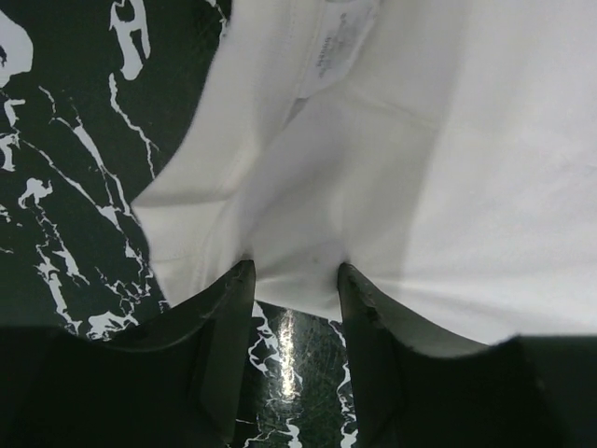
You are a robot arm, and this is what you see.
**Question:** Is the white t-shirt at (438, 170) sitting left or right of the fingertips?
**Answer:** right

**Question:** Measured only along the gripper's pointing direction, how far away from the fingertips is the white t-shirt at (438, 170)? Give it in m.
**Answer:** 0.016 m

